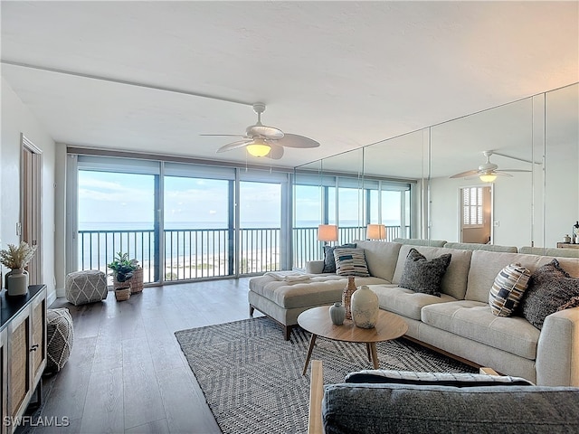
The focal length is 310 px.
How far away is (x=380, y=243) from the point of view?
4121 mm

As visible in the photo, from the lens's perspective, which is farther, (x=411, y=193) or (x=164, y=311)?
(x=411, y=193)

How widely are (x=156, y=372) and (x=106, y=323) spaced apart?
152 cm

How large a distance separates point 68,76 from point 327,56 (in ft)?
6.86

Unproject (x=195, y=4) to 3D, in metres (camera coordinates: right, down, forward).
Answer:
(-0.50, -1.14, 1.65)

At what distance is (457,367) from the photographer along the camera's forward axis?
2.42 m

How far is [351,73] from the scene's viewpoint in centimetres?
246

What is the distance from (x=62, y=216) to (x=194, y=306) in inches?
99.7

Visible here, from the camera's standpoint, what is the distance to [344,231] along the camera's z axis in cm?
616

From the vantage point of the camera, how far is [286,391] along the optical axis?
2074 millimetres

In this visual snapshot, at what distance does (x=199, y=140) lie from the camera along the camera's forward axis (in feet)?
14.9

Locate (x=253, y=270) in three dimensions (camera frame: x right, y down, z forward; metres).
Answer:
(-0.76, 1.15, 6.59)

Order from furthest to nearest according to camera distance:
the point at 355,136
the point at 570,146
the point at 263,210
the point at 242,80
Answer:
the point at 263,210, the point at 355,136, the point at 570,146, the point at 242,80

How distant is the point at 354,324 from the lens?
2.21 metres

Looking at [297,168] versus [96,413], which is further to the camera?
[297,168]

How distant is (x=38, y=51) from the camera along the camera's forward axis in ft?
6.96

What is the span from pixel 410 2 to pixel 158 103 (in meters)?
2.45

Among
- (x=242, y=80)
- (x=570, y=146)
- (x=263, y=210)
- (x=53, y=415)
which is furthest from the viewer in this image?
(x=263, y=210)

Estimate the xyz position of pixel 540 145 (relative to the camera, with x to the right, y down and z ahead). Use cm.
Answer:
(260, -75, 319)

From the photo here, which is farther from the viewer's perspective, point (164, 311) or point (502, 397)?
point (164, 311)

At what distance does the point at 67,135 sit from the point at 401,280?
474cm

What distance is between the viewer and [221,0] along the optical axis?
1613mm

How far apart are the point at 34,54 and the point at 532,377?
396cm
